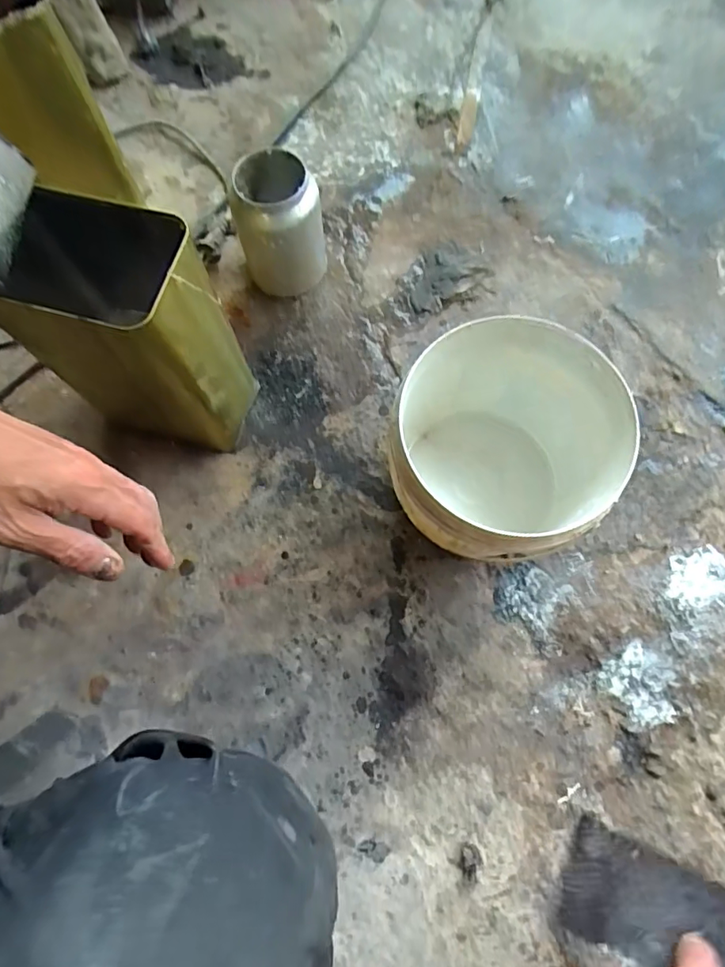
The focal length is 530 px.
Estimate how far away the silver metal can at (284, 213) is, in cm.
64.7
